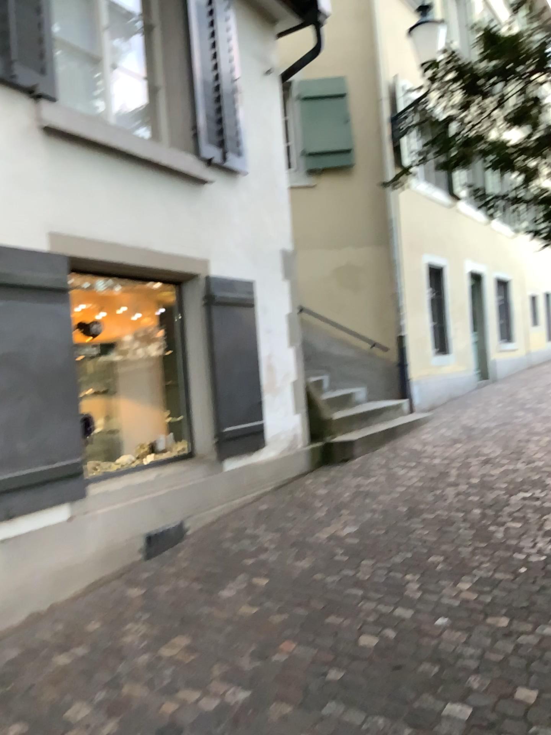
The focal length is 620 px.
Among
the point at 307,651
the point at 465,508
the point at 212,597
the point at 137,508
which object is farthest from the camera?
the point at 465,508

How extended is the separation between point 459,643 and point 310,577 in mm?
1027

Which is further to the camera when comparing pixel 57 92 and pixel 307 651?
pixel 57 92

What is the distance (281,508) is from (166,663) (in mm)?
2192

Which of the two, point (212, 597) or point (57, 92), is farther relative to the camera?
point (57, 92)

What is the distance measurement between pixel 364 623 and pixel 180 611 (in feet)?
3.18

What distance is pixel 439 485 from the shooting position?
4949 millimetres

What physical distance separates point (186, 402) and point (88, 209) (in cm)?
164

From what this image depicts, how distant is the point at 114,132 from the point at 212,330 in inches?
63.5

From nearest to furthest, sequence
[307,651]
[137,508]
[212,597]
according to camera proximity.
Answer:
[307,651]
[212,597]
[137,508]

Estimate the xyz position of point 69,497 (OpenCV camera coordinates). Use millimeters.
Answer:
(-1176, 786, 3523)

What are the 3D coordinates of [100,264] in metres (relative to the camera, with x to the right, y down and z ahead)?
(-1.15, -0.63, 4.06)

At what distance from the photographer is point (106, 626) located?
10.3 ft

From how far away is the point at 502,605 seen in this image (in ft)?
9.91

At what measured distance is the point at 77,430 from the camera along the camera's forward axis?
11.9 feet

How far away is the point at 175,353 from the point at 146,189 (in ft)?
4.12

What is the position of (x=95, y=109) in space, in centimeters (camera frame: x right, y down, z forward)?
(-127, -177, 435)

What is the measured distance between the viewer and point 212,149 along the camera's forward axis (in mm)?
4910

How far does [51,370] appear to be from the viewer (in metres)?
3.51

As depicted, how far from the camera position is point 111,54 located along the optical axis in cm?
439

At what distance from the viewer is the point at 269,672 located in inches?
103

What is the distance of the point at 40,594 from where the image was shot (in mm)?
3373

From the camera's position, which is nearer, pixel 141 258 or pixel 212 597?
pixel 212 597
